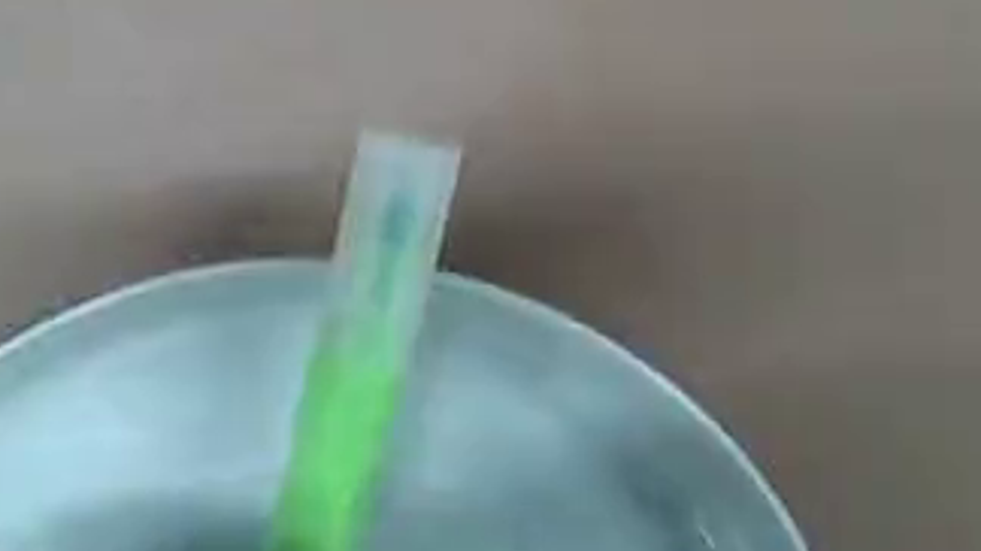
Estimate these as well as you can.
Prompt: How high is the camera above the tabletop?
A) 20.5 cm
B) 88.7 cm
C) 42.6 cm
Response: A

